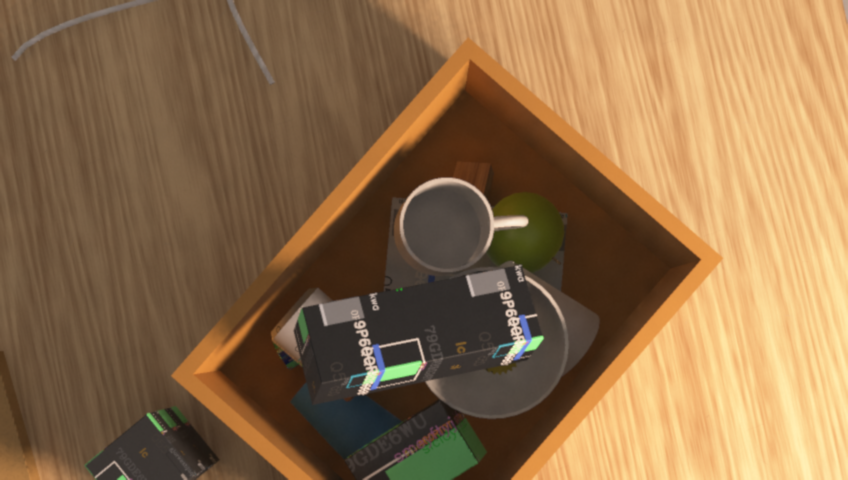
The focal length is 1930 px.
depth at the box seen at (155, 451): 1.72 m.
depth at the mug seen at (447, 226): 1.84 m.
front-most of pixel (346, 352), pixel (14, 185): Pixel (346, 352).
